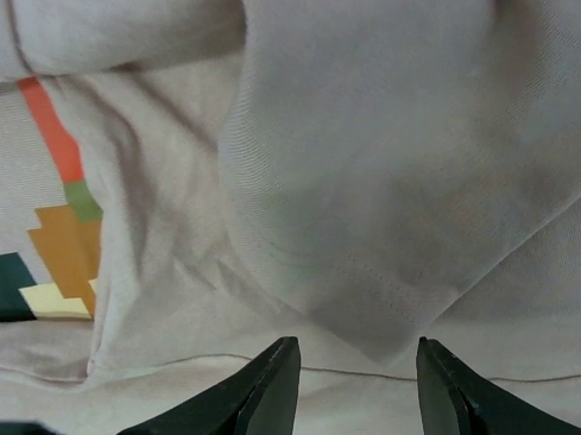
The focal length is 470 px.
- Locate the graphic and estimate the distance from the camera (inches).
- (51, 238), 6.1 in
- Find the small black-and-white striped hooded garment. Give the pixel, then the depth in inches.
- not in the image
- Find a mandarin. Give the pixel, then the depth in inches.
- not in this picture
